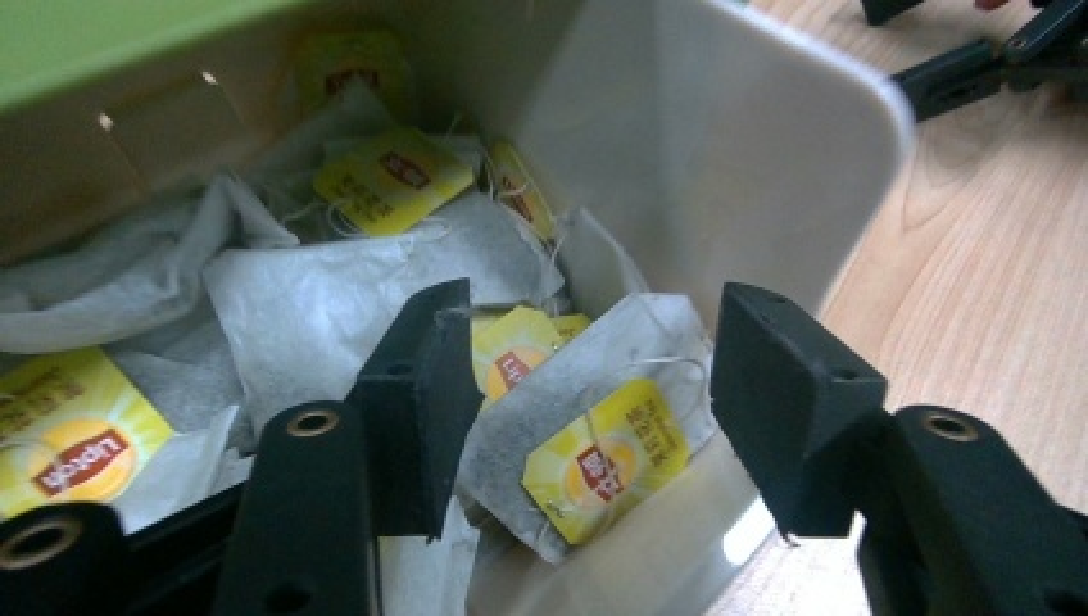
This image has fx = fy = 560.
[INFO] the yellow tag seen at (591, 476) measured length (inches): 1.2
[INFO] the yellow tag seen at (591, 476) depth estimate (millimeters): 106
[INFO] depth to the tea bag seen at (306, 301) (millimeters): 101
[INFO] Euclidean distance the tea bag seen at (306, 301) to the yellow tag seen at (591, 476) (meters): 0.062
